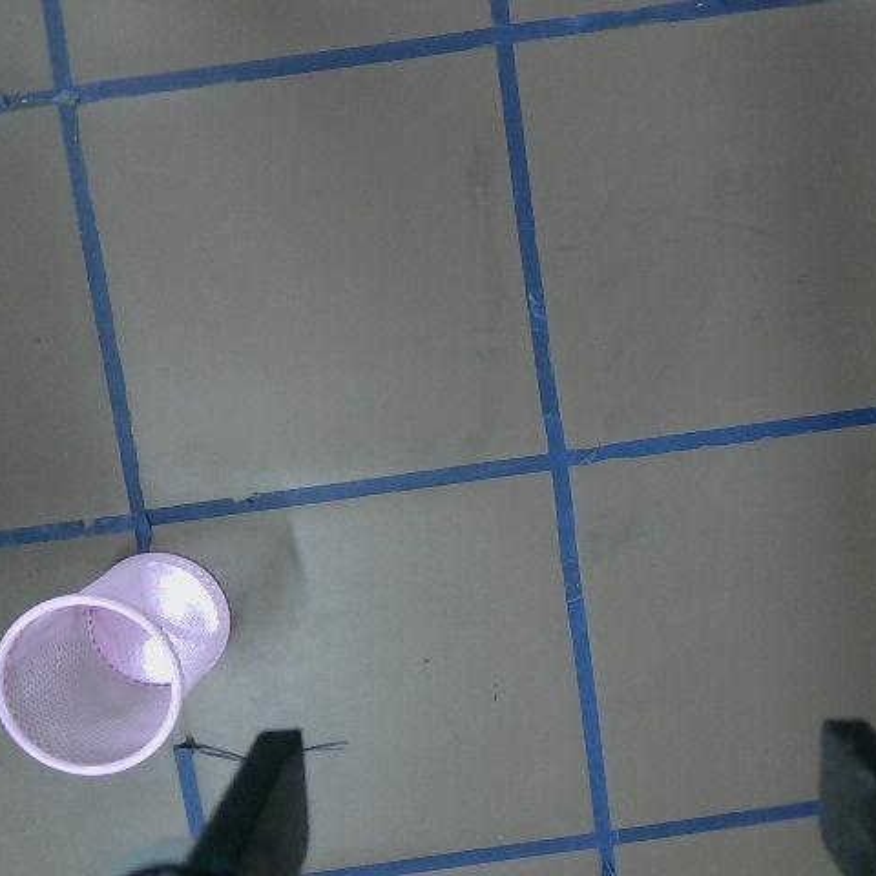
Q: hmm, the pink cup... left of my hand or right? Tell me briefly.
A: Relative to my fingers, the pink cup is on my left.
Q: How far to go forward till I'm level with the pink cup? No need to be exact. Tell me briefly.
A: The approach-axis offset between the TCP and the pink cup is 318 millimetres.
